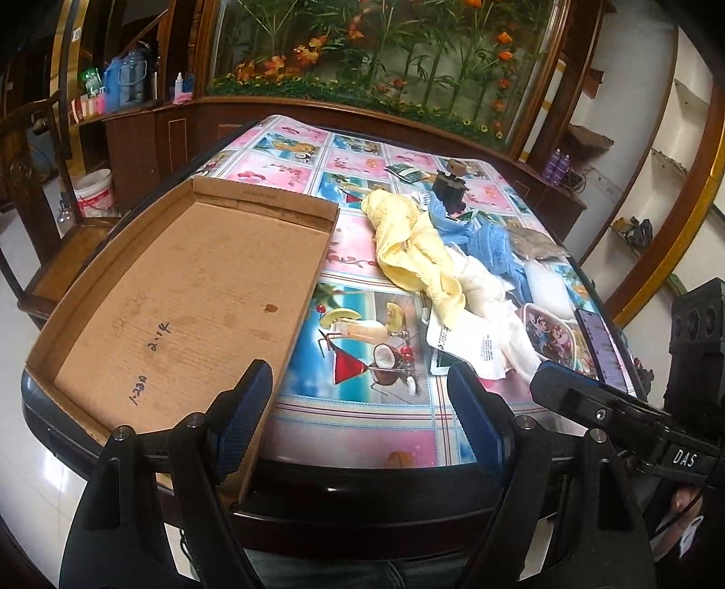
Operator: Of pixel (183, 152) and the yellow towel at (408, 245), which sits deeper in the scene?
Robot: Pixel (183, 152).
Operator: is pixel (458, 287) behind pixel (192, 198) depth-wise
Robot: No.
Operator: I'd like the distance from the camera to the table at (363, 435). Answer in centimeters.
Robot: Approximately 17.9 centimetres.
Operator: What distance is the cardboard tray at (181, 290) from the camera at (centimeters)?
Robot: Approximately 21.4 centimetres.
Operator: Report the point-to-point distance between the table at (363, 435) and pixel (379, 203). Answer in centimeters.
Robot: Approximately 26.2 centimetres.
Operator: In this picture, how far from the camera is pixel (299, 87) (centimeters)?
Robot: Approximately 111.8 centimetres.
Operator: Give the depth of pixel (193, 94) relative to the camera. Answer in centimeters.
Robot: Approximately 102.4 centimetres.
